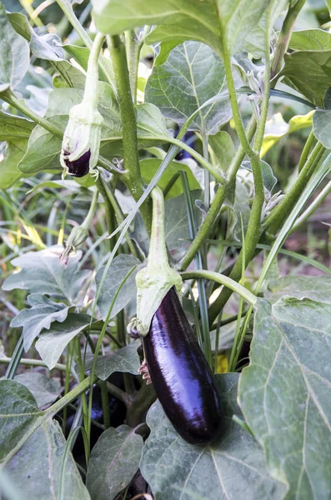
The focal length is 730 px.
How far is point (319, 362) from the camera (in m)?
0.547
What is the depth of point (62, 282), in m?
0.785
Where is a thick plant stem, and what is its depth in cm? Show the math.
Pixel: (127, 127)
Opposite edges: (114, 35), (149, 232)
Apparent span = √((149 − 114)² + (232 − 35)²) = 200 px
Real span ≈ 15.9 cm
Distance = focal length × real span / apparent span = 730 × 15.9 / 200 = 58.0 cm
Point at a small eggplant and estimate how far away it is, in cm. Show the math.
Pixel: (183, 373)
Opposite edges: (164, 297), (204, 443)
Apparent span = √((204 − 164)² + (443 − 297)²) = 151 px
Real span ≈ 11.4 cm
Distance = focal length × real span / apparent span = 730 × 11.4 / 151 = 55.1 cm
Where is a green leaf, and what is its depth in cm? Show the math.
Pixel: (190, 87)
Opposite edges: (172, 50), (213, 133)
Apparent span = √((213 − 172)² + (133 − 50)²) = 93 px
Real span ≈ 9.0 cm
Distance = focal length × real span / apparent span = 730 × 9.0 / 93 = 70.6 cm
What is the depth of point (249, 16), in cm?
51.5
